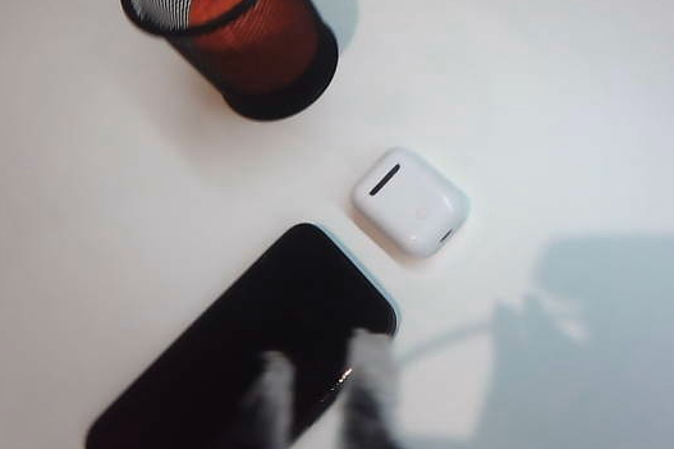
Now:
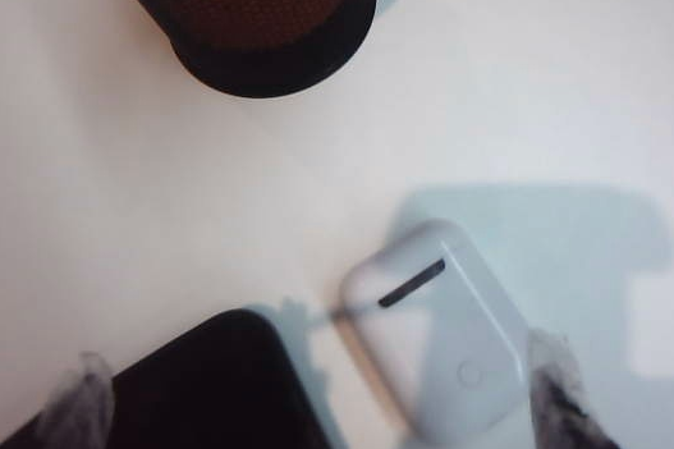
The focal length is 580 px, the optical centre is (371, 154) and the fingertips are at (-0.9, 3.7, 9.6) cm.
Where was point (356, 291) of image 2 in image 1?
[357, 193]
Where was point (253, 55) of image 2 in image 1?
[272, 92]
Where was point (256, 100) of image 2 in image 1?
[280, 119]
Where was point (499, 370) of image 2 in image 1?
[436, 206]
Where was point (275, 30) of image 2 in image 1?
[281, 75]
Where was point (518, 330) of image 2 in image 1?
[444, 185]
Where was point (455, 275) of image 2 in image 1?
[406, 169]
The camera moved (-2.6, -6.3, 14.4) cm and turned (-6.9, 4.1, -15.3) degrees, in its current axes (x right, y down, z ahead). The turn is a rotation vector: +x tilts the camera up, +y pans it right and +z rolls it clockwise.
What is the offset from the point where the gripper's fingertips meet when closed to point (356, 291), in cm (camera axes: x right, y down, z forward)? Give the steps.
Match in image 1: (357, 193)
Lens distortion: small
Corrected for the turn = (357, 193) rotated by (6.9, -4.1, 15.3) degrees = (315, 113)
Parallax in y = 113 - 291 = -178 px
Pixels from centre = 113 - 154 = -41 px
Depth = (focal length * move down - pixels from centre * move ahead) / parallax = (580 * (-6.3) - (-41) * 14.4) / (-178) = (-3654 - (-590.4)) / (-178) = -3063.6 / (-178) = 17.2 cm
Right of the camera = (x - centre x) * depth / focal length = (356 - 371) * 17.2 / 580 = -0.4 cm
Down from the camera = (y - centre y) * depth / focal length = (291 - 154) * 17.2 / 580 = 4.1 cm
From the fingertips = (right, down, depth) - fingertips = (-0.4, 4.1, 17.2) - (-0.9, 3.7, 9.6) = (0.5, 0.4, 7.6) cm
Would closing now pinch that exact spot? no
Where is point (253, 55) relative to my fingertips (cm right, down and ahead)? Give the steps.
Match in image 1: (272, 92)
Lens distortion: small
Corrected for the turn = (272, 92) rotated by (6.9, -4.1, 15.3) degrees = (257, -11)
Parallax in y = -11 - 55 = -66 px
Pixels from centre = -11 - 154 = -165 px
Depth = (focal length * move down - pixels from centre * move ahead) / parallax = (580 * (-6.3) - (-165) * 14.4) / (-66) = (-3654 - (-2376)) / (-66) = -1278 / (-66) = 19.4 cm
Right of the camera = (x - centre x) * depth / focal length = (253 - 371) * 19.4 / 580 = -3.9 cm
Down from the camera = (y - centre y) * depth / focal length = (55 - 154) * 19.4 / 580 = -3.3 cm
From the fingertips = (right, down, depth) - fingertips = (-3.9, -3.3, 19.4) - (-0.9, 3.7, 9.6) = (-3.0, -7.0, 9.8) cm
Would closing now pinch that exact spot? no
